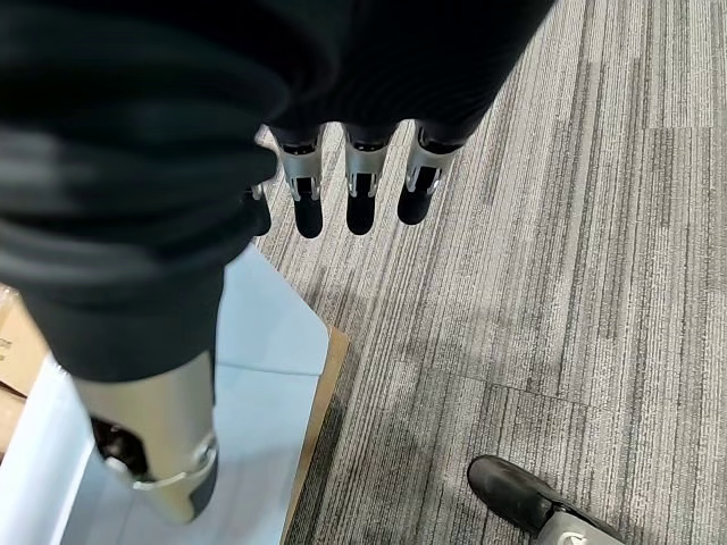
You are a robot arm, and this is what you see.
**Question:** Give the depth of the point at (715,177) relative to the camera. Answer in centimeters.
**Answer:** 54.7 centimeters

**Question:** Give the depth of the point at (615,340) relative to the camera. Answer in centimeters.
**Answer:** 52.4 centimeters

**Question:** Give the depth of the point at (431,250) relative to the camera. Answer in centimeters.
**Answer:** 66.2 centimeters

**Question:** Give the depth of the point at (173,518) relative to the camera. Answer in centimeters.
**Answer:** 8.4 centimeters

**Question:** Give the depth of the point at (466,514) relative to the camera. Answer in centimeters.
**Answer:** 51.2 centimeters

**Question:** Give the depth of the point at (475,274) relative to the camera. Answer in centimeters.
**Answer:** 61.8 centimeters

